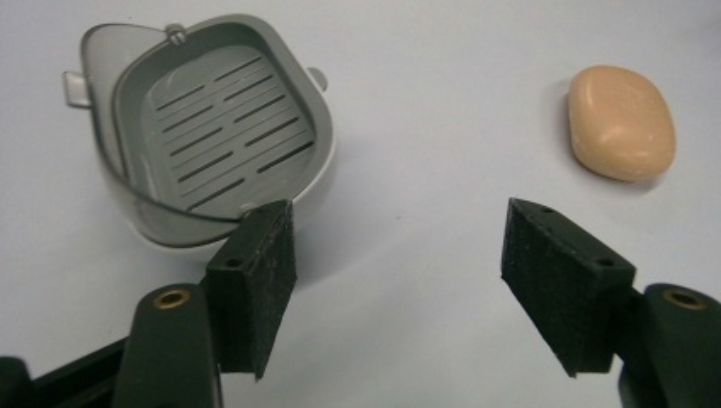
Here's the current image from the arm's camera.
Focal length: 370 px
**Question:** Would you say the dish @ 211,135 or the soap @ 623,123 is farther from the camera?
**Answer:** The soap.

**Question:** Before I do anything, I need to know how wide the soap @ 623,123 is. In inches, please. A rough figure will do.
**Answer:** 2 in.

